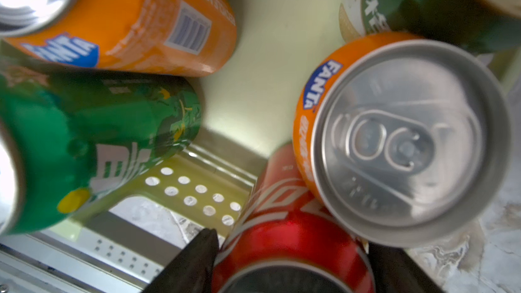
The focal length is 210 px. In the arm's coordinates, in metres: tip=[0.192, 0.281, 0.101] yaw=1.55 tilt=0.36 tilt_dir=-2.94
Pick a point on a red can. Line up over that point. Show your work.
Red can: at (282, 225)
Going straight down, the gripper lands at: (294, 239)
Offset right in the picture ≈ -0.003 m
Offset up in the picture ≈ 0.017 m
Picture right, in the arm's axes = (cos(yaw), sin(yaw)) = (cos(1.55), sin(1.55)) = (0.021, 1.000)
Picture up, in the arm's axes = (-sin(yaw), cos(yaw)) = (-1.000, 0.021)
Move = offset right · picture right + offset up · picture up = -0.003 · (0.021, 1.000) + 0.017 · (-1.000, 0.021) = (-0.017, -0.003) m
Goal = tip + move = (0.192, 0.281) + (-0.017, -0.003) = (0.175, 0.278) m
Distance to move = √((-0.017)² + (-0.003)²) = 0.017 m
Already lined up (within 0.02 m)? 0.017 < 0.02, so yes
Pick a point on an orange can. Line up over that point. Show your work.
Orange can: at (406, 140)
Going straight down, the gripper lands at: (294, 239)
Offset right in the picture ≈ 0.034 m
Offset up in the picture ≈ 0.049 m
Picture right, in the arm's axes = (cos(yaw), sin(yaw)) = (cos(1.55), sin(1.55)) = (0.021, 1.000)
Picture up, in the arm's axes = (-sin(yaw), cos(yaw)) = (-1.000, 0.021)
Move = offset right · picture right + offset up · picture up = 0.034 · (0.021, 1.000) + 0.049 · (-1.000, 0.021) = (-0.048, 0.035) m
Goal = tip + move = (0.192, 0.281) + (-0.048, 0.035) = (0.144, 0.316) m
Distance to move = √((-0.048)² + 0.035²) = 0.059 m
Already lined up (within 0.02 m)? 0.059 ≥ 0.02, so no
